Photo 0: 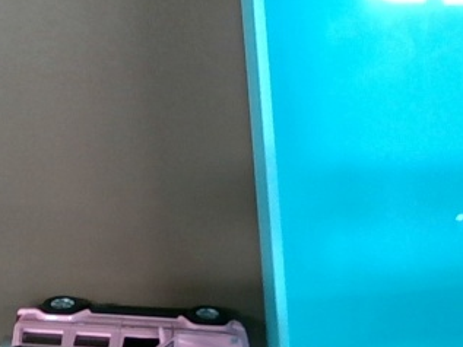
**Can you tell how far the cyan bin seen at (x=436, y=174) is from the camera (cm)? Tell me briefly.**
Looks like 32.4 centimeters.

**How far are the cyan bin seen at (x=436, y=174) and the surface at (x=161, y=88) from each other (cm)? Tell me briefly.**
Roughly 15.9 centimeters.

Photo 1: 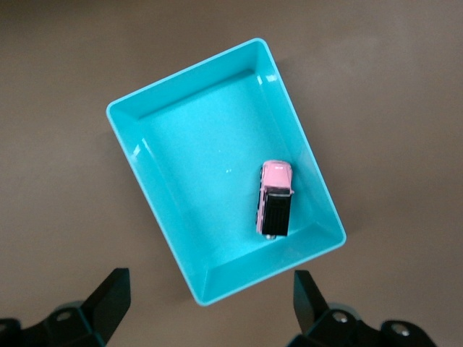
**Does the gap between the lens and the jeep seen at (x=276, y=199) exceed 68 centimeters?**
nope

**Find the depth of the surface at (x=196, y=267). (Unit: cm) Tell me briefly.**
Its depth is about 49.0 centimeters.

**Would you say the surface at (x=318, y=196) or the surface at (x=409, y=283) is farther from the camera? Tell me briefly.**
The surface at (x=409, y=283) is the more distant one.

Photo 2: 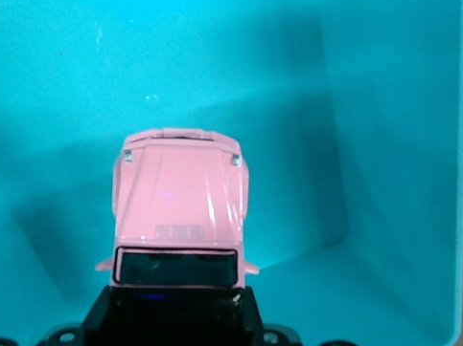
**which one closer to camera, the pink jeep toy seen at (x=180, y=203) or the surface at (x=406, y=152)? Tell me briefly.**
The pink jeep toy seen at (x=180, y=203) sits closer.

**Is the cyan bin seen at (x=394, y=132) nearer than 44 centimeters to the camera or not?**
yep

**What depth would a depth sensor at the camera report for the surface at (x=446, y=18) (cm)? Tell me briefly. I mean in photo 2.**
Roughly 14.5 centimeters from the viewpoint.

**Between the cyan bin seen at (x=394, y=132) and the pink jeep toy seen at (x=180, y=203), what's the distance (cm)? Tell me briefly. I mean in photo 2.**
I get 12.9 centimeters.

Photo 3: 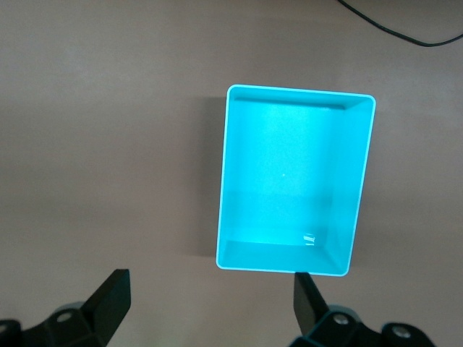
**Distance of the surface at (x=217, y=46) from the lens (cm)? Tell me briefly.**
Its depth is about 53.6 centimeters.

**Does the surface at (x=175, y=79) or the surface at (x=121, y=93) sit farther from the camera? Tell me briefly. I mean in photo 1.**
The surface at (x=121, y=93), by depth.

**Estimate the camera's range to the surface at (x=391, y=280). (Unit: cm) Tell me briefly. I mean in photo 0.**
The surface at (x=391, y=280) sits about 33.2 centimeters away.

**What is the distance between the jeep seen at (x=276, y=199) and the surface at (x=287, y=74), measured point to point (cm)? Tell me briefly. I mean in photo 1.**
It comes to 22.2 centimeters.

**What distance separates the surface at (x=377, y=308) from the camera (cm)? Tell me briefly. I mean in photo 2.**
It's 24.2 centimeters away.

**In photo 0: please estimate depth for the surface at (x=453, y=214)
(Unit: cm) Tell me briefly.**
Close to 32.9 centimeters.

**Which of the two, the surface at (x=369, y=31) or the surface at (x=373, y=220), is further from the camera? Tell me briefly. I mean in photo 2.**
My answer is the surface at (x=373, y=220).

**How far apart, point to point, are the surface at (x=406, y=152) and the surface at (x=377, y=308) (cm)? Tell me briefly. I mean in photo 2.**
Somewhere around 10.6 centimeters.

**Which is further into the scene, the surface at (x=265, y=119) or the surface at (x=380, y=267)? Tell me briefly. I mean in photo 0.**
Looks like the surface at (x=380, y=267).

